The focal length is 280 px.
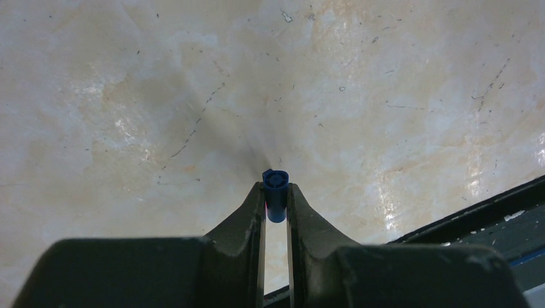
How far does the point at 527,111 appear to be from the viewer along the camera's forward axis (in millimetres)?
179

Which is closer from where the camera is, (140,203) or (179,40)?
(179,40)

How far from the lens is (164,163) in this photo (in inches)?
5.95

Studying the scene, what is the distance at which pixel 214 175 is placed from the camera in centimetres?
16.0

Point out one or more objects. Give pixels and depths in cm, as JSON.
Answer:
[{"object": "cap", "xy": [275, 185], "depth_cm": 13.0}]

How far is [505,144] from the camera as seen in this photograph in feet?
0.619

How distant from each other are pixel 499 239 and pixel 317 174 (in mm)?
186

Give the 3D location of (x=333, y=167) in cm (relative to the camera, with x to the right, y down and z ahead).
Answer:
(3.5, 0.8, 17.2)

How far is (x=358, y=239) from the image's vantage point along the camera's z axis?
207 millimetres

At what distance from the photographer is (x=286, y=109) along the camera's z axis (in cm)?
14.9

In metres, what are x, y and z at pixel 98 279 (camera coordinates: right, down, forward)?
(-0.020, 0.014, 0.031)

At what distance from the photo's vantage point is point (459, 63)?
0.154 m

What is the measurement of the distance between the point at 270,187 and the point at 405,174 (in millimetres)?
104

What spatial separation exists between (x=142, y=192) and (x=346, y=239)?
0.393ft

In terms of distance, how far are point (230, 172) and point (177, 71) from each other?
62 millimetres

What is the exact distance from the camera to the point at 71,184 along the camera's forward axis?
0.483 feet

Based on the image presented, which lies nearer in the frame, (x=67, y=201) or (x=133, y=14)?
(x=133, y=14)

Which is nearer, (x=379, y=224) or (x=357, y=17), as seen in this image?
(x=357, y=17)
